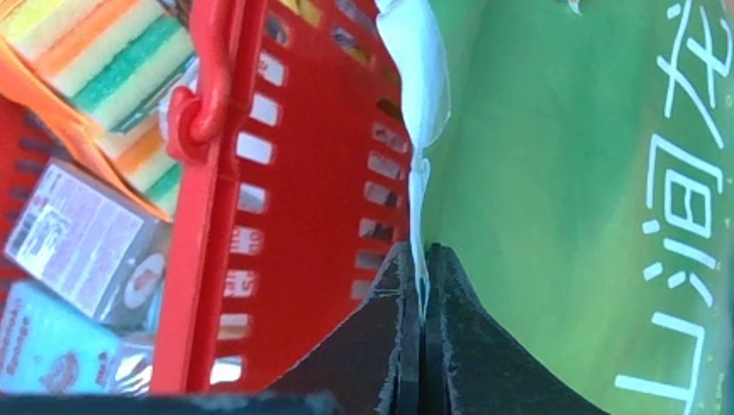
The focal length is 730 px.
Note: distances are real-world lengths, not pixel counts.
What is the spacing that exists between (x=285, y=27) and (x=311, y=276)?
10.4 centimetres

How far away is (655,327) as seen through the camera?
188mm

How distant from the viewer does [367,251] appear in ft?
1.185

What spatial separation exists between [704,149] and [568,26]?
6.7 centimetres

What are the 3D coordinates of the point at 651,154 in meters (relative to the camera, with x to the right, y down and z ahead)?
(0.075, -0.014, 0.187)

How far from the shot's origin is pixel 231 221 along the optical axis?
0.802ft

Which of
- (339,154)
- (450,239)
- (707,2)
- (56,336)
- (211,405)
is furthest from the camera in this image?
(56,336)

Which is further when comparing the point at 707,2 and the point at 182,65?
the point at 182,65

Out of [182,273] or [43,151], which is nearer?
[182,273]

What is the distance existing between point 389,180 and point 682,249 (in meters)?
0.196

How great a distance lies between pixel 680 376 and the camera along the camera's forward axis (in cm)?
19.7

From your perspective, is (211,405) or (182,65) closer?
(211,405)

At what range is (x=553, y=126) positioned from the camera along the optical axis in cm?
16.7

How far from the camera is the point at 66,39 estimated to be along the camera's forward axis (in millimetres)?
377

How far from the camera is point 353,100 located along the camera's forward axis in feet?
1.104

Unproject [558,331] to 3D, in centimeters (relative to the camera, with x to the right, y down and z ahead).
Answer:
(4.3, 2.8, 16.3)

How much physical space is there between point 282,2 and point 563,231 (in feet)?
0.559

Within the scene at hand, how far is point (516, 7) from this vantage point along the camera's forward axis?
16.6 cm

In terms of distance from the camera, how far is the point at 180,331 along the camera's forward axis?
0.235m

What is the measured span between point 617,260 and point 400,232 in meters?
0.220

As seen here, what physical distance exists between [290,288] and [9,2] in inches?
8.51

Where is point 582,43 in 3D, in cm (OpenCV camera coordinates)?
(5.3, -4.0, 17.5)

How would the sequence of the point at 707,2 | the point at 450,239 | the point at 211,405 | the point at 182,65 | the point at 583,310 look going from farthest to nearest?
1. the point at 182,65
2. the point at 707,2
3. the point at 583,310
4. the point at 450,239
5. the point at 211,405
